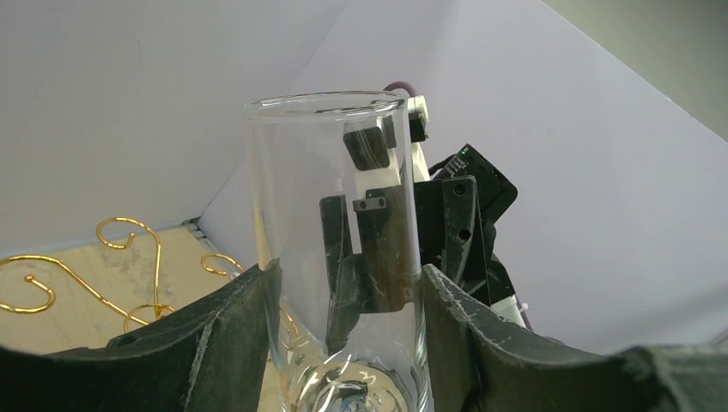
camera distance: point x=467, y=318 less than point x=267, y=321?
Yes.
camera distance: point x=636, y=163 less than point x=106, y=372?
No.
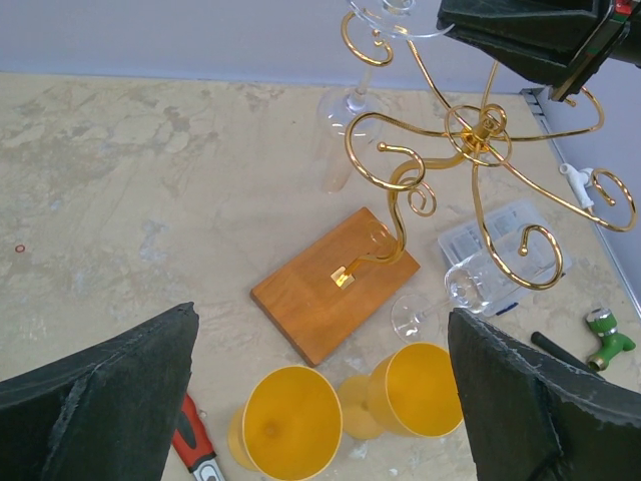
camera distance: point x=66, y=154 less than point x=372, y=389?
No.
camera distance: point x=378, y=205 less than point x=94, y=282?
No.
